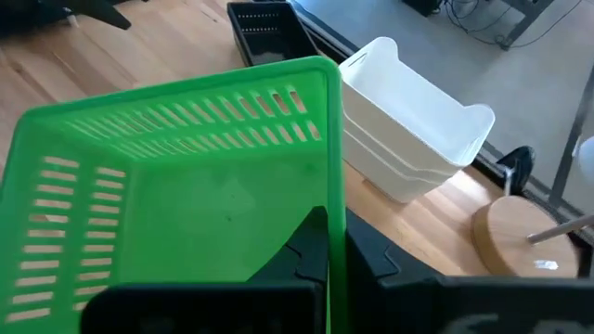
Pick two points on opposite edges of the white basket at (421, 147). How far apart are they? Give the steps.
Real size: about 16.7 cm
Opposite edges: (363, 174), (428, 81)
Size in pixels = sqrt((428 - 363)^2 + (174 - 81)^2) = 113 px
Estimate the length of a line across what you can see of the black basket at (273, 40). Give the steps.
Real size: about 11.8 cm
Opposite edges: (235, 35), (301, 24)
Size in pixels = sqrt((301 - 235)^2 + (35 - 24)^2) = 67 px
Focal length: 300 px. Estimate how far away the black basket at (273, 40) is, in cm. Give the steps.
Distance = focal length * real size / size in pixels = 300 * 11.8 / 67 = 52.8 cm
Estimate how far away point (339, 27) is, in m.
2.266
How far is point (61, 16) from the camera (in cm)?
46.4
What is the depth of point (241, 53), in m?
0.520
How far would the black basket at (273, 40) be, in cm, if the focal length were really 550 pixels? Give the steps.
Distance = focal length * real size / size in pixels = 550 * 11.8 / 67 = 96.9 cm
